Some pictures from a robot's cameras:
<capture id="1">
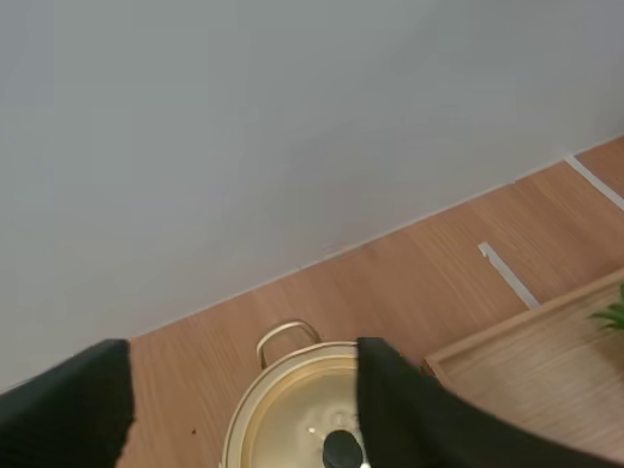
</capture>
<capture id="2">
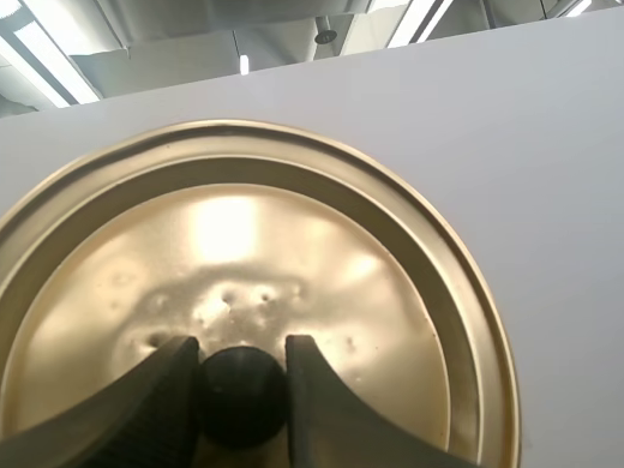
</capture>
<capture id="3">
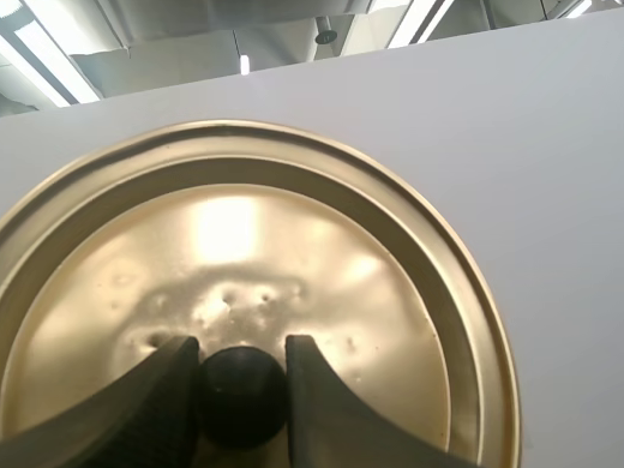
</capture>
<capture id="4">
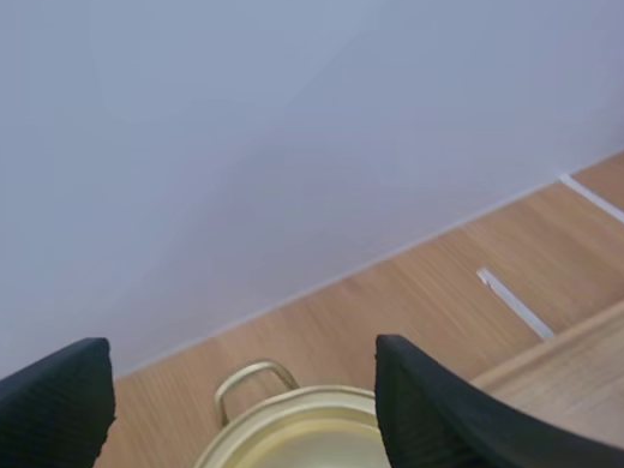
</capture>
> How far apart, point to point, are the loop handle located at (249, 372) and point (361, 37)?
21.9 cm.
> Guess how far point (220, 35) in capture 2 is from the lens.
289.0 cm.
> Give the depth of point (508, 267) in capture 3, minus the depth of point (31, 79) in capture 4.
18.9 cm.
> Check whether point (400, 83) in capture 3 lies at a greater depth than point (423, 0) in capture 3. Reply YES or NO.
NO.
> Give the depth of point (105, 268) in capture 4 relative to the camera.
30.9 cm.
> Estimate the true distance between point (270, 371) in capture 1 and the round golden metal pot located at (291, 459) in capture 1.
6.6 cm.
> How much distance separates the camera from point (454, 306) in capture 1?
46.9 cm.
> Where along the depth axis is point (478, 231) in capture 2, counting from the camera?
40.7 cm.
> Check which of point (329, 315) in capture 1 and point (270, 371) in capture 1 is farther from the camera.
Point (329, 315) in capture 1.
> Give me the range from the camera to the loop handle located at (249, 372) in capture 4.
29.2 cm.
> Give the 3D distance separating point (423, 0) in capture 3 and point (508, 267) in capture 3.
209.0 cm.
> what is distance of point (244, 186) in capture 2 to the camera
17.0 cm.
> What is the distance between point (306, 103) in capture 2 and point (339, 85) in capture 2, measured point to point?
4.0 cm.
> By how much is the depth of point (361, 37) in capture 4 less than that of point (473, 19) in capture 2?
336.8 cm.
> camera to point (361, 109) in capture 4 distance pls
32.5 cm.
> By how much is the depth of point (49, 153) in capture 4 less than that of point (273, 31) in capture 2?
261.7 cm.
